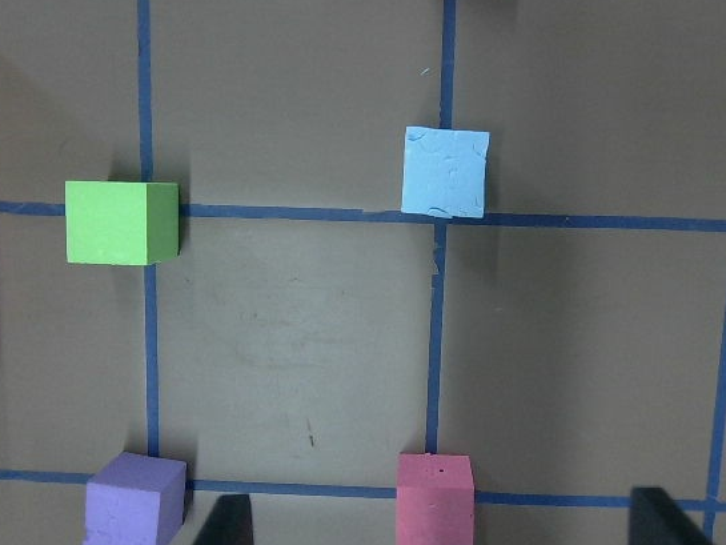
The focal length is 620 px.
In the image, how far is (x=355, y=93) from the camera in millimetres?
493

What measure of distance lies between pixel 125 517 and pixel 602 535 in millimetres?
396

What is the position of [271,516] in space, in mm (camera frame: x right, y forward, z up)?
(-81, 543, -214)

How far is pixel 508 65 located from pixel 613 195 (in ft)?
0.433

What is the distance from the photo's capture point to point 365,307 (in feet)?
1.685

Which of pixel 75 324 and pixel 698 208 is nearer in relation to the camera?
pixel 698 208

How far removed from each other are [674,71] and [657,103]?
0.027 meters

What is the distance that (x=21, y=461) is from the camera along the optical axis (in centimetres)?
55.3

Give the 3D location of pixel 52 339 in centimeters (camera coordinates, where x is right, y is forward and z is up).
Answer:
(-26.4, 53.7, -5.7)

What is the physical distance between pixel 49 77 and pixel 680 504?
63.2 cm

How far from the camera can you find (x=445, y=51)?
48.4 centimetres

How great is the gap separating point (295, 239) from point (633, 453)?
33.7cm

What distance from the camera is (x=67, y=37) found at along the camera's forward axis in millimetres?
505

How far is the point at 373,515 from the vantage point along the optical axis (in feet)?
1.757

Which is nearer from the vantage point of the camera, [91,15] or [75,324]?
[91,15]

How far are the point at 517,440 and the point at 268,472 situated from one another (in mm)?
216

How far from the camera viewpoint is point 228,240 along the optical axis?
0.515m

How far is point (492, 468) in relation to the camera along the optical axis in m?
0.522

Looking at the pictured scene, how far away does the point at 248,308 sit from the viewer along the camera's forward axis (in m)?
0.521

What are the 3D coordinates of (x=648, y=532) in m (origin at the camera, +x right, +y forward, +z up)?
(0.062, 0.131, -0.057)
